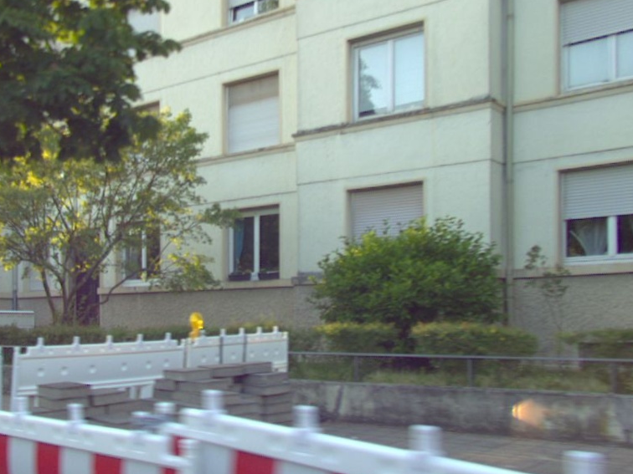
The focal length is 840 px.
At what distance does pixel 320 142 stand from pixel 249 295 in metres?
3.90

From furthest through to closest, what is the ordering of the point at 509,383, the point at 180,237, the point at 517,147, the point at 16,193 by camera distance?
the point at 180,237 → the point at 517,147 → the point at 16,193 → the point at 509,383

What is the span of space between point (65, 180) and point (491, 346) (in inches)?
316

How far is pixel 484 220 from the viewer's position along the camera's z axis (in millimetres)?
16224

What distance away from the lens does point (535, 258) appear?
43.7 ft

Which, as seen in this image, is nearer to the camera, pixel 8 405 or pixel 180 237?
pixel 8 405

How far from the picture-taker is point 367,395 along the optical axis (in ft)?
33.3

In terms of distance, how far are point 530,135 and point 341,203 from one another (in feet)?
11.9

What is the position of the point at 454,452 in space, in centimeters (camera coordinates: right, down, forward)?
(122, 191, 789)

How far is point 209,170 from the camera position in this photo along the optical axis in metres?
20.5

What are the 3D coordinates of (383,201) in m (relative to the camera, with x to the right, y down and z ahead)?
(1.25, -0.66, 17.46)

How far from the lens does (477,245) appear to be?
48.8ft

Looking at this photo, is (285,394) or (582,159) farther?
(582,159)

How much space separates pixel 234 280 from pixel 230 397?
13494 millimetres

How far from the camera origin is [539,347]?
9.46 meters

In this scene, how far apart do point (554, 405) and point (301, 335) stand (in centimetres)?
322

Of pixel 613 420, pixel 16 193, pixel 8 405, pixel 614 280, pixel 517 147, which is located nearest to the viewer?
pixel 8 405

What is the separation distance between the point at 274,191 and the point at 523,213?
552cm

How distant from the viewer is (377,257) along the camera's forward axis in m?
13.9

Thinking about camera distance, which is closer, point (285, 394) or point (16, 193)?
point (285, 394)

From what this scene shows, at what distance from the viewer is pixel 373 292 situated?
44.3ft

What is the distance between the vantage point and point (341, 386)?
33.6ft

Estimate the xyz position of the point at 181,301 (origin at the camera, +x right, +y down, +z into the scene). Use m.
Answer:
(-3.35, 1.54, 20.72)
